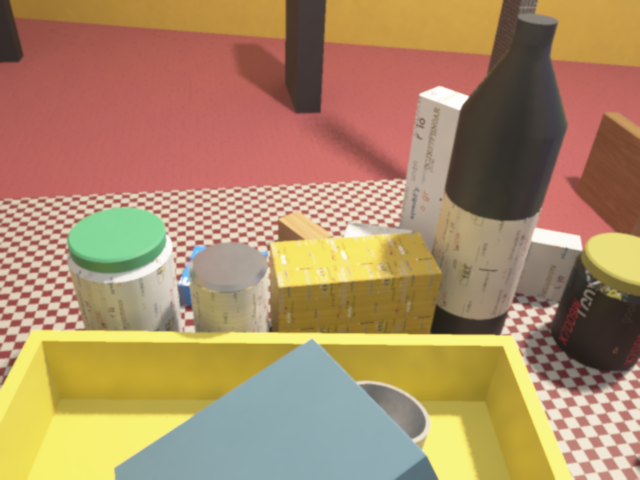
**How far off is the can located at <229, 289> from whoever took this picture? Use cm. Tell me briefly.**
Somewhere near 45.7 centimetres.

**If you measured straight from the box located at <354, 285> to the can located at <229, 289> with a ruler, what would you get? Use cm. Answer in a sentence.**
They're about 11.5 centimetres apart.

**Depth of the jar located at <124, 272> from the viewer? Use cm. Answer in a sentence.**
It's about 46.4 centimetres away.

